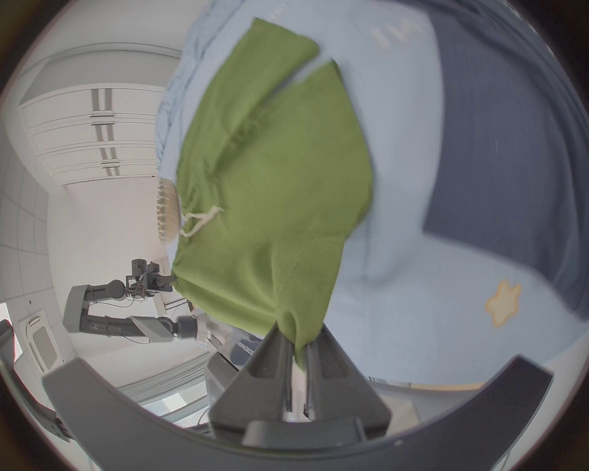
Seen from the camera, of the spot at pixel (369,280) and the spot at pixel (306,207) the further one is the spot at pixel (306,207).
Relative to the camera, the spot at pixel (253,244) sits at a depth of 20 cm.
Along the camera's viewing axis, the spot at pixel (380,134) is 10 cm out.
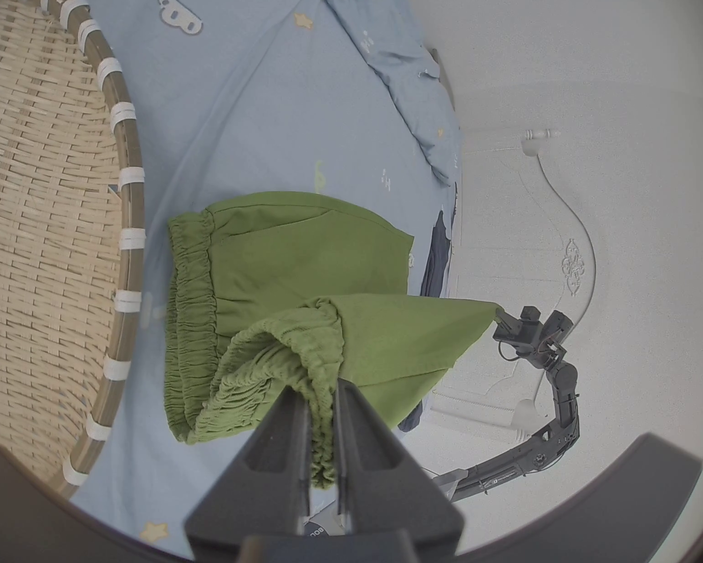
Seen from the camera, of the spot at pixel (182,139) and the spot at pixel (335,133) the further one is the spot at pixel (335,133).
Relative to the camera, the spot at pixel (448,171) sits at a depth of 75 cm.
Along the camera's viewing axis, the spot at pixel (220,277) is 16 cm out.
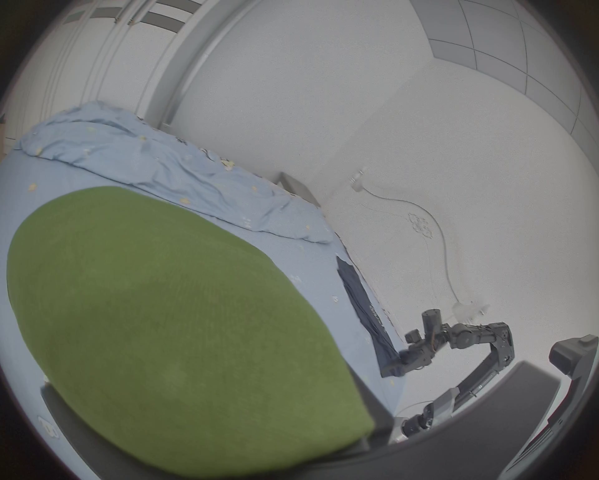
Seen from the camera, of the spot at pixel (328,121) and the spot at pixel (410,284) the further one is the spot at pixel (328,121).
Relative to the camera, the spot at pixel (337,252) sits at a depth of 110 cm.
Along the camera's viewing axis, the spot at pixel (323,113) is 131 cm out.
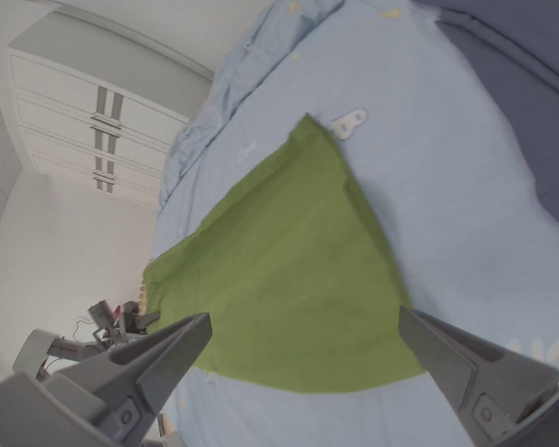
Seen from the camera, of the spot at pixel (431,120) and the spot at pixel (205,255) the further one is the spot at pixel (205,255).
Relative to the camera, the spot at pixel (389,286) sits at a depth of 12 cm.
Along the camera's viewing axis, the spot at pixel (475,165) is 10 cm out.
